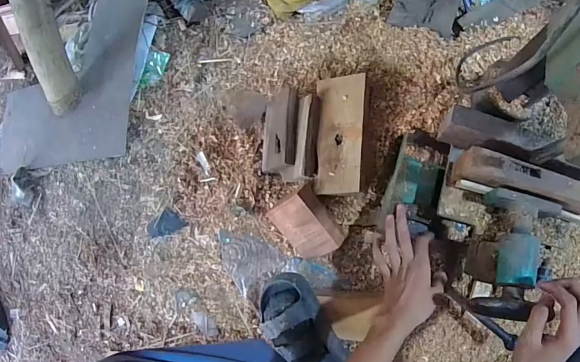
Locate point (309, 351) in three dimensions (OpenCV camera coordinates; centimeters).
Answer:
(2.2, 27.7, 59.2)

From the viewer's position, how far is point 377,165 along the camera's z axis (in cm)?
62.3

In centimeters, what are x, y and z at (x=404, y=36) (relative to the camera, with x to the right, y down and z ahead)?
(19.9, -28.3, 68.6)

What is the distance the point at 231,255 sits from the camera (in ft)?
2.293

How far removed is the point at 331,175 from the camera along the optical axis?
0.614m

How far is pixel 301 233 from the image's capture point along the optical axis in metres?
0.636

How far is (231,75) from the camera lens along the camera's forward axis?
78.2 cm

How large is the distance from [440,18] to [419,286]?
0.518 meters

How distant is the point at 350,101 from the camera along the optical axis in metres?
0.634

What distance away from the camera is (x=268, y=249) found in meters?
0.695

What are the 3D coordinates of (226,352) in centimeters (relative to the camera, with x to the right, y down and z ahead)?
(-10.0, 23.1, 50.1)

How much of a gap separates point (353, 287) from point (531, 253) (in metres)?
0.335

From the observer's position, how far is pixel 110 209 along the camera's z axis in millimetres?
779

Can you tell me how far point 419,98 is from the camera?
0.627 m
